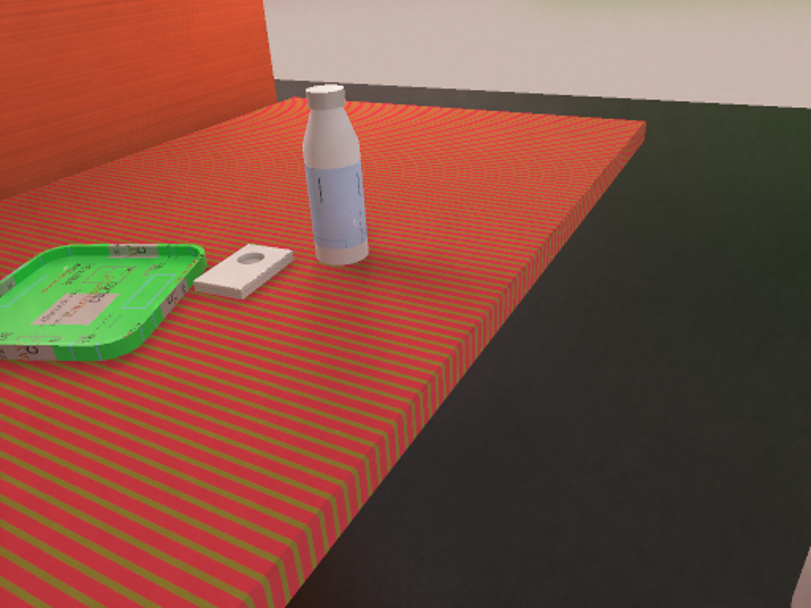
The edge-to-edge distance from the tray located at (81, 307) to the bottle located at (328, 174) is 3.8 in.
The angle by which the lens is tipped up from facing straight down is 61°.
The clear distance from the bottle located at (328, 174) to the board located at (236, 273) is 0.8 in.
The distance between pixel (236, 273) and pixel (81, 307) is 4.8 in.
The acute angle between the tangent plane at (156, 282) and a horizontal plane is 0°.
